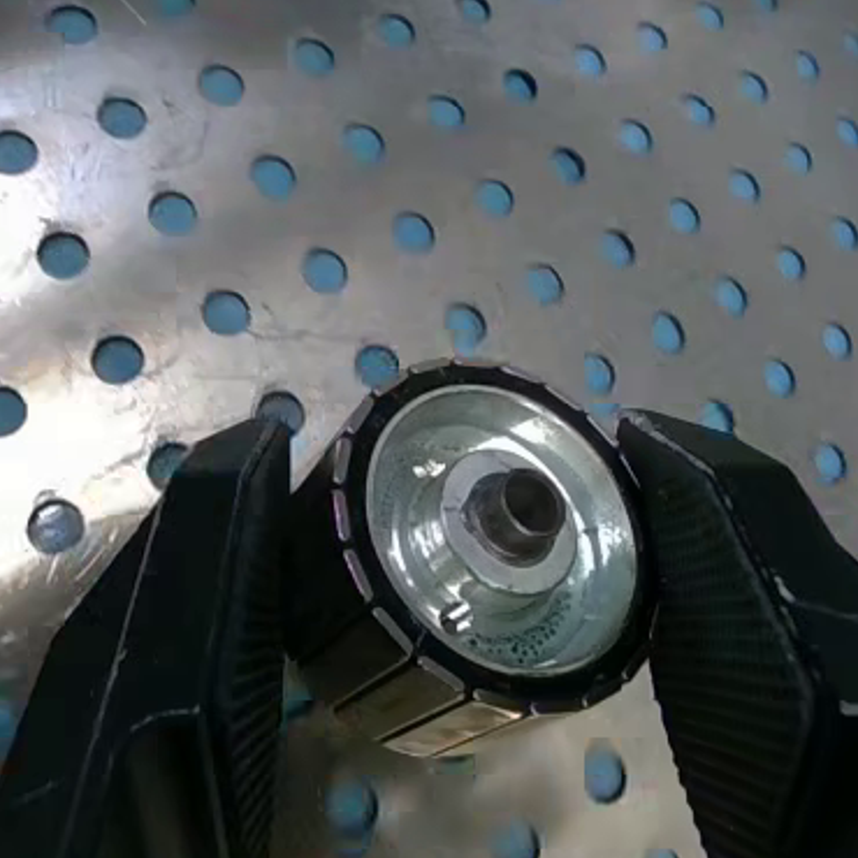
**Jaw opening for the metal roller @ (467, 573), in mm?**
37

